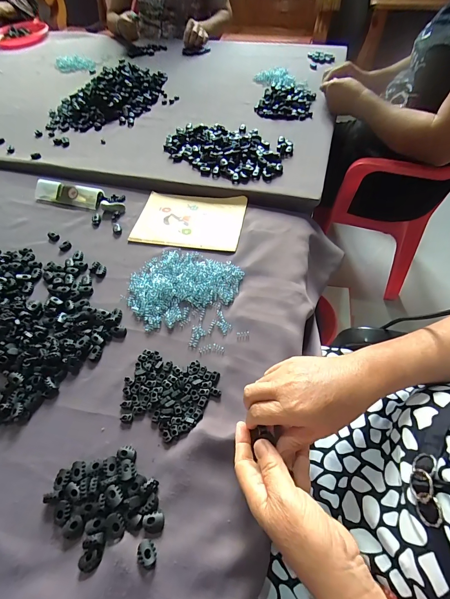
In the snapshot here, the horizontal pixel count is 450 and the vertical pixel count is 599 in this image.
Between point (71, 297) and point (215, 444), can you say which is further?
point (71, 297)

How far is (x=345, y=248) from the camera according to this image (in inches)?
48.58

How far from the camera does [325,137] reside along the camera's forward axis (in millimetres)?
752

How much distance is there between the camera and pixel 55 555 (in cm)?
31.5

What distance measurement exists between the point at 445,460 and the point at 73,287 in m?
0.54

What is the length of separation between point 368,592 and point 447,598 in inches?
2.26

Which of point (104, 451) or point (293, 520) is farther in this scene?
point (104, 451)

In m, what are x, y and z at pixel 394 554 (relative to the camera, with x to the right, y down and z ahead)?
(0.147, 0.221, 0.261)

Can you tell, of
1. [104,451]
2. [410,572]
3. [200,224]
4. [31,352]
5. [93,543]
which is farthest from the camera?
[200,224]

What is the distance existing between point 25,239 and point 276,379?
0.57 meters

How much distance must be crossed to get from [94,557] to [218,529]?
126mm

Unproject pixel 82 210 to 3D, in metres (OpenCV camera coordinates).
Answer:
(-0.305, -0.192, 0.645)

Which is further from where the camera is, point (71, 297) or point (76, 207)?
point (76, 207)

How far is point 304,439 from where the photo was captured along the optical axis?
31.1 centimetres

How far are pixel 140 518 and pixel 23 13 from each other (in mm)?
2245

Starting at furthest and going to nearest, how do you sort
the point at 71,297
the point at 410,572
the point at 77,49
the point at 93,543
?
the point at 77,49 → the point at 71,297 → the point at 93,543 → the point at 410,572

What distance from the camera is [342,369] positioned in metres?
0.32

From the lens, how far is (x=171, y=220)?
608mm

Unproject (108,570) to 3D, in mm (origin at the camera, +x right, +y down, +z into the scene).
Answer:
(-114, 266, 295)

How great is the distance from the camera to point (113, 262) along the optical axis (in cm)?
55.0

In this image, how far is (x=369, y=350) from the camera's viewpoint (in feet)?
1.07

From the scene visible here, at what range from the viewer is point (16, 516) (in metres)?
0.34

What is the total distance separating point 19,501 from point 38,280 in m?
0.34
